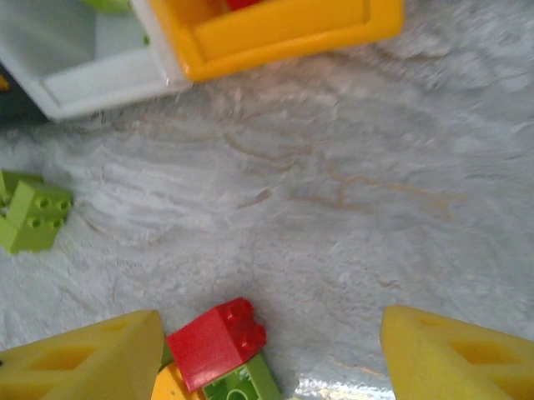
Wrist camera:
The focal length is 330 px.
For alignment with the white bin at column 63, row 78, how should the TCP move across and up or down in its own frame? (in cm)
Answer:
13.6 cm to the left; 5.4 cm up.
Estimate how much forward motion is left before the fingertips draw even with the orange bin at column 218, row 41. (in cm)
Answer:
~12.5 cm.
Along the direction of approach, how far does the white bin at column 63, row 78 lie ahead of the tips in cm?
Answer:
~15.8 cm.
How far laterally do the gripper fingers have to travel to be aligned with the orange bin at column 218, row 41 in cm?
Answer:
2.7 cm to the left.
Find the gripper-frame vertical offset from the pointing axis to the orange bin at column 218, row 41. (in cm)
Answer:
7.5 cm up.
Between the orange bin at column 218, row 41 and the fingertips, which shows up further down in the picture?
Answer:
The fingertips.
